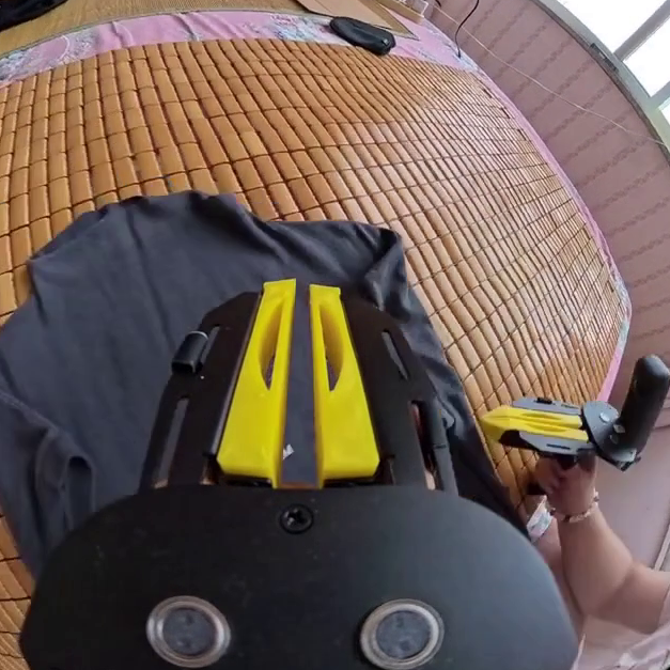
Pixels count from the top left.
The surface at x=247, y=432 lies at roughly 71 millimeters from the camera.
The surface at x=235, y=27 lies at roughly 348 millimeters from the camera.
The surface at x=192, y=58 lies at roughly 295 millimeters from the camera.
The surface at x=162, y=169 lies at roughly 251 millimeters from the camera.
The surface at x=109, y=275 lies at roughly 214 millimeters from the camera.
The surface at x=47, y=208 lies at roughly 191 millimeters from the camera.
